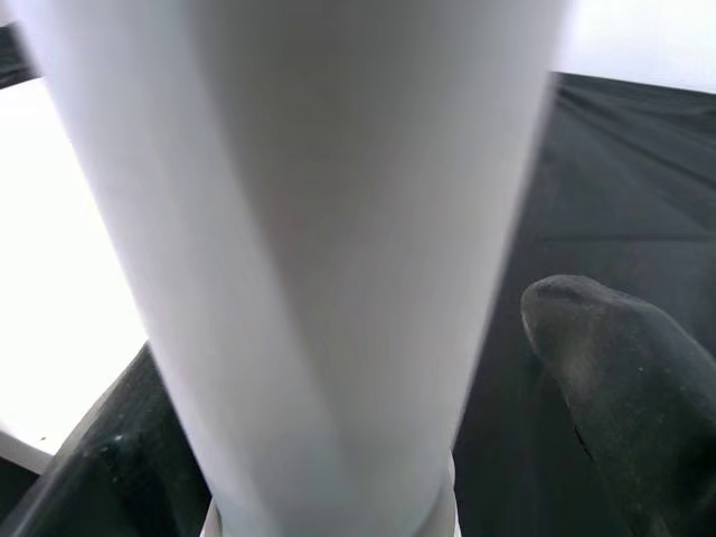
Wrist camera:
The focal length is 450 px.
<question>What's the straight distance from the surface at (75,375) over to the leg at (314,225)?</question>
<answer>16.7 centimetres</answer>
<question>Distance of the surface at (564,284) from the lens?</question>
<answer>9.6 centimetres</answer>
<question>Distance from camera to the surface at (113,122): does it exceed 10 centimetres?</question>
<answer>No</answer>
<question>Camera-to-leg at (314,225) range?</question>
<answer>4.6 centimetres</answer>
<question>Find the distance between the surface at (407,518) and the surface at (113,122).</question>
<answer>7.0 centimetres</answer>
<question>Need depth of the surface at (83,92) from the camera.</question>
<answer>6.8 centimetres</answer>
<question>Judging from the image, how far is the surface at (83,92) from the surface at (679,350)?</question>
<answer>9.3 centimetres</answer>
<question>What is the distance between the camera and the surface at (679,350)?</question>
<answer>6.0 centimetres</answer>
